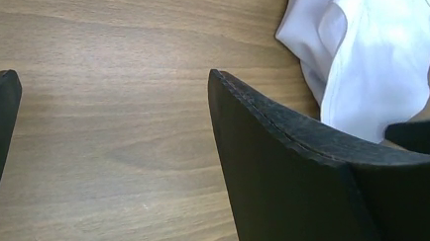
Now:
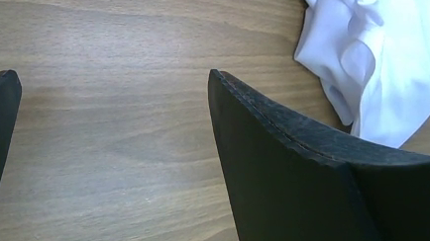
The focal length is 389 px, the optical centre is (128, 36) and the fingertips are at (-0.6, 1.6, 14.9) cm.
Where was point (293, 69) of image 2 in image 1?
[287, 81]
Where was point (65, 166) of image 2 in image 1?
[66, 171]
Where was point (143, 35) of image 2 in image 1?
[142, 46]
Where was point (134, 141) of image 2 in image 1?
[132, 149]
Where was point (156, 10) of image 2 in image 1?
[155, 23]
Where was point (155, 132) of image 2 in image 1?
[153, 140]
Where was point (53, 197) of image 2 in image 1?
[53, 201]
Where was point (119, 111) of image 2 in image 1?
[118, 119]
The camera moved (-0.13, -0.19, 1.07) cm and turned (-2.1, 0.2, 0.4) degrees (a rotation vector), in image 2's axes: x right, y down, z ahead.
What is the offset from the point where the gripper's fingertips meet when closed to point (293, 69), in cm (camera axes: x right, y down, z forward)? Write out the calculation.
In image 1: (287, 81)
Lens distortion: small
Without the rotation = (287, 81) rotated by (2.1, -0.2, -0.4) degrees = (285, 65)
Parallax in x = 285 - 293 = -8 px, too small to triangulate
Depth ≈ 30.5 cm
Right of the camera = (x - centre x) · depth / focal length = (293 - 128) · 30.5 / 389 = 12.9 cm
Down from the camera = (y - centre y) · depth / focal length = (69 - 36) · 30.5 / 389 = 2.6 cm
From the fingertips = (right, down, depth) - fingertips = (12.9, 2.6, 30.5) - (-0.6, 1.6, 14.9) = (13.5, 1.0, 15.6) cm
Between the fingers? no
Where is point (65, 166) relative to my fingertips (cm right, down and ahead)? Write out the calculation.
In image 1: (66, 171)
Lens distortion: small
Without the rotation = (66, 171) rotated by (2.1, -0.2, -0.4) degrees = (66, 156)
Parallax in y = 156 - 166 = -10 px
Pixels from centre = 156 - 36 = 120 px
Depth = (focal length · move down - pixels from centre · move ahead) / parallax = (389 · (-0.19) - 120 · 1.07) / (-10) = (-73.91 - 128.4) / (-10) = -202.31 / (-10) = 20.2 cm
Right of the camera = (x - centre x) · depth / focal length = (65 - 128) · 20.2 / 389 = -3.3 cm
Down from the camera = (y - centre y) · depth / focal length = (166 - 36) · 20.2 / 389 = 6.8 cm
From the fingertips = (right, down, depth) - fingertips = (-3.3, 6.8, 20.2) - (-0.6, 1.6, 14.9) = (-2.7, 5.2, 5.3) cm
Between the fingers? no
